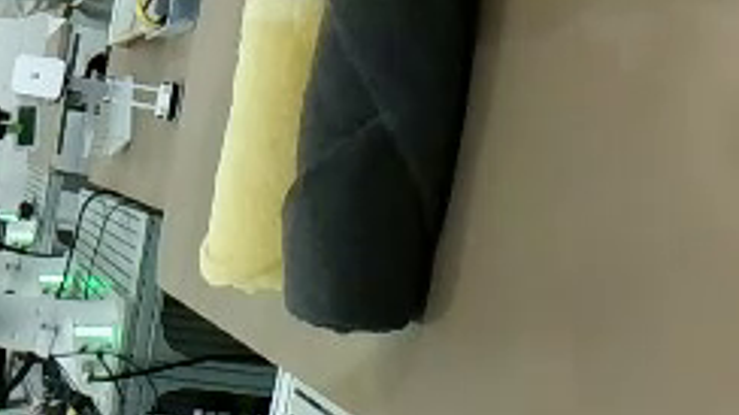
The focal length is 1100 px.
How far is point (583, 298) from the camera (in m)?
0.465
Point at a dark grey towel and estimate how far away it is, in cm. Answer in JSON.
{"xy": [386, 89], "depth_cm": 56.2}
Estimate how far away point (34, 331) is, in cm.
213.9
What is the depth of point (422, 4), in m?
0.565
